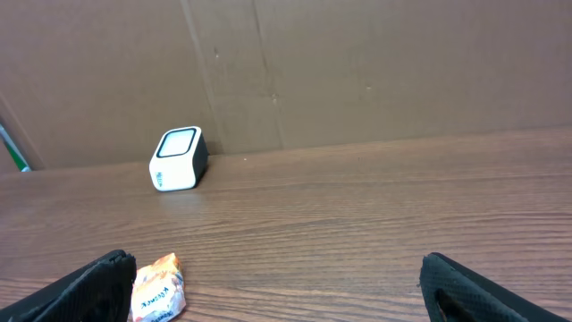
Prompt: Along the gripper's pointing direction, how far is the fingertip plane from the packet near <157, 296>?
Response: 138 mm along the approach axis.

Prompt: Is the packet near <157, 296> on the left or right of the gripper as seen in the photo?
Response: It's left for the packet near <157, 296>.

